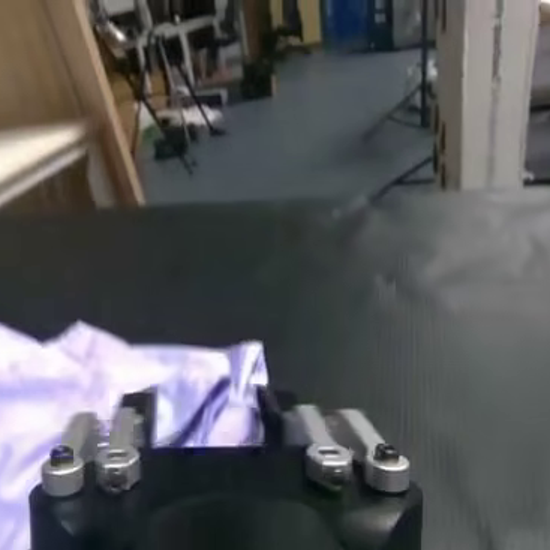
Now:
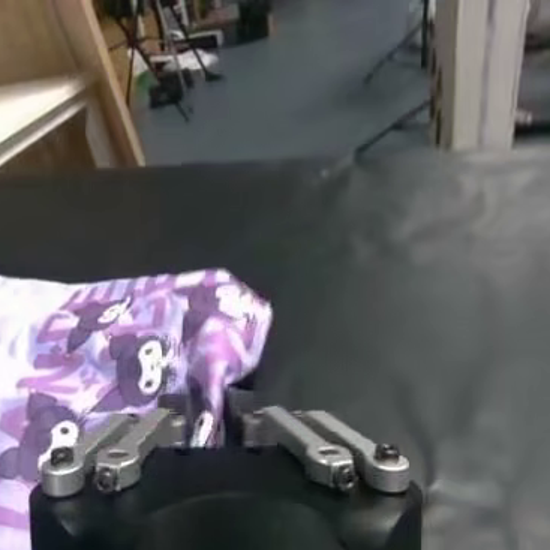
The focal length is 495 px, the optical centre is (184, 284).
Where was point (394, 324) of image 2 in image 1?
[430, 376]
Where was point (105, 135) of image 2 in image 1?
[108, 181]
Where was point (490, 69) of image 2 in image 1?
[496, 122]
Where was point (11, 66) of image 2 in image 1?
[18, 112]
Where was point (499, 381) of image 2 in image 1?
out of view
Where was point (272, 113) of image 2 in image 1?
[274, 166]
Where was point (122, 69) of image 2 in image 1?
[128, 121]
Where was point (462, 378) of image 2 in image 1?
[521, 444]
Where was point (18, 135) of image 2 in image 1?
[19, 176]
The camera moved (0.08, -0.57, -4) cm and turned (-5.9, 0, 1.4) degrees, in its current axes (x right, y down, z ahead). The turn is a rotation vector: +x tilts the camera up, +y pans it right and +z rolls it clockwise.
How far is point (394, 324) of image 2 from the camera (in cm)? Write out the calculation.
Match in image 1: (430, 376)
Lens distortion: small
Corrected for the turn = (430, 376) rotated by (5.9, 0, -1.4) degrees = (428, 318)
Parallax in x = 428 - 394 = 34 px
Pixels from centre = 428 - 184 = 244 px
Depth = (focal length · move right - pixels from centre · move ahead) / parallax = (495 · 0.08 - 244 · (-4)) / 34 = (39.6 - (-976)) / 34 = 1015.6 / 34 = 29.9 cm
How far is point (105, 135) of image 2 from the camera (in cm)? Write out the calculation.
Match in image 1: (108, 181)
Lens distortion: small
Corrected for the turn = (108, 181) rotated by (5.9, 0, -1.4) degrees = (103, 128)
Parallax in y = 128 - 135 = -7 px, too small to triangulate
Estimated depth ≈ 126.0 cm
